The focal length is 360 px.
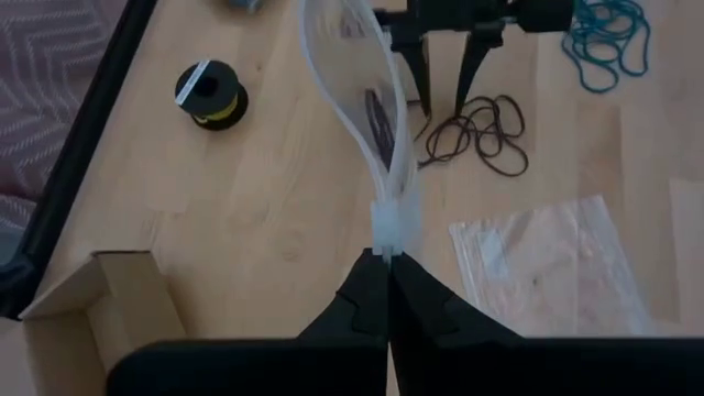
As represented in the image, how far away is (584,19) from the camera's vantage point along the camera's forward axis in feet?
1.314

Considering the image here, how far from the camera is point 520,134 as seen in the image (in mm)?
367

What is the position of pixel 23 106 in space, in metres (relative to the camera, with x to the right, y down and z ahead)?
(-0.839, -0.241, 0.895)

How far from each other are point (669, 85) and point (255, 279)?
1.552ft

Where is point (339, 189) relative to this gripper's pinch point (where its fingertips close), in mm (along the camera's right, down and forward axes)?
(-25, -31, 252)

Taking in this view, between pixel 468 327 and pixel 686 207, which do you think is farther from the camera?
pixel 686 207

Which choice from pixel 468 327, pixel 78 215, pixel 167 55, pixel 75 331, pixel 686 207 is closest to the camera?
pixel 468 327

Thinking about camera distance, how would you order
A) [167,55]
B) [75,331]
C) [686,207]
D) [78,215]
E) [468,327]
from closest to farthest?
[468,327], [75,331], [686,207], [78,215], [167,55]

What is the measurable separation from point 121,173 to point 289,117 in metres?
0.193

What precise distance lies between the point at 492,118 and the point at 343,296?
0.353 m

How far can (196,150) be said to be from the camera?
0.386m

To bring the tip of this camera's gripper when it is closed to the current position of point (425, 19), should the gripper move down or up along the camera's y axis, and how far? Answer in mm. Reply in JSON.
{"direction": "up", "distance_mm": 170}

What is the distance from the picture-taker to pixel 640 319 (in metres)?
0.310

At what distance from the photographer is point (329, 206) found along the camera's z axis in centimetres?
35.8

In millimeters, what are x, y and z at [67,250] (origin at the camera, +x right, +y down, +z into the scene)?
(-295, 51, 363)

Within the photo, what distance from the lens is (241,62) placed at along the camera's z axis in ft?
1.364

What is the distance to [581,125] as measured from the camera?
366 mm

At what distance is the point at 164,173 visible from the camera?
38.0 centimetres

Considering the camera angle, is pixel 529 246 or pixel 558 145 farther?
pixel 558 145

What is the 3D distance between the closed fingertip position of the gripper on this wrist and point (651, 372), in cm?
7.6

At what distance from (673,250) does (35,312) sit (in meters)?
0.565

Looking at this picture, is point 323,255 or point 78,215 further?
point 78,215

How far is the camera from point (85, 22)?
3.362ft

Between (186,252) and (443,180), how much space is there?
0.267m

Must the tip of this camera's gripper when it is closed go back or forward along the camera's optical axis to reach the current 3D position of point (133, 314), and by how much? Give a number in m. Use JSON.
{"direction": "forward", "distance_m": 0.158}

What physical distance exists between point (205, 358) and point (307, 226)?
32.0 cm

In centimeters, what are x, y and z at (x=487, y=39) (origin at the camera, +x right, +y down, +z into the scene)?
(10.9, -13.3, 28.9)
